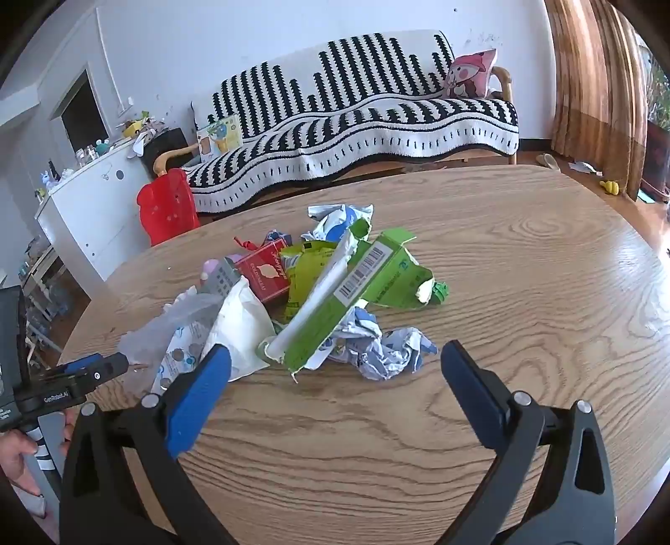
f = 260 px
**Question:** Where along the depth axis is the spot at column 148, row 112, counting from the camera? I need it in millimetres. Digits only.
**Answer:** 1219

**Question:** is the spot at column 323, row 86 closer than 2000 mm to the camera
**Answer:** yes

**Question:** Estimate the real-world distance between the spot at column 318, row 187 and the striped-throw sofa seen at column 356, row 121. I need it in millimetres. Digits only.
**Answer:** 295

**Question:** How far does the spot at column 215, row 276 lie from the point of view of this shot? I need it in millimetres. Digits only.
**Answer:** 233

**Question:** How far is the striped-throw sofa seen at column 356, row 121 from me, looking through this camera? I need it in millimetres. Digits only.
**Answer:** 825

